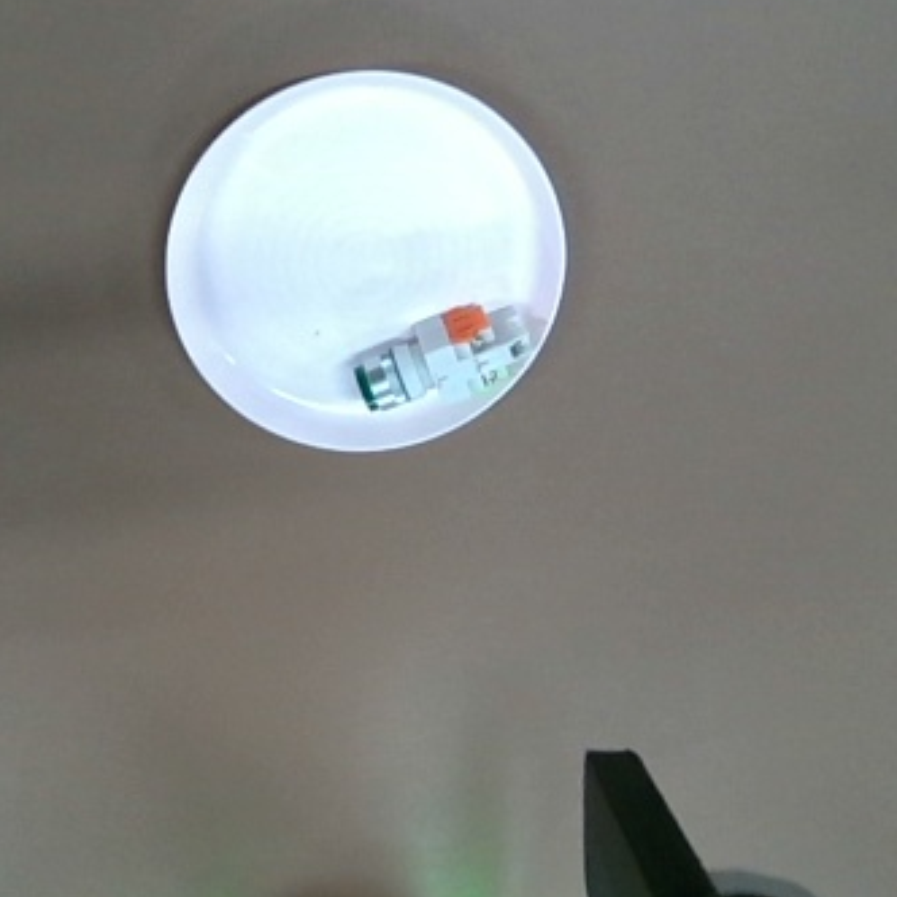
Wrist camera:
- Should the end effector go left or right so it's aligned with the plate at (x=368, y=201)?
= right
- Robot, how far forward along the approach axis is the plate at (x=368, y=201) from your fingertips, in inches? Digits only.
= 13
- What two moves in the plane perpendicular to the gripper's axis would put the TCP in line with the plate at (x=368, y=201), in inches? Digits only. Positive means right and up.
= (1, 4)
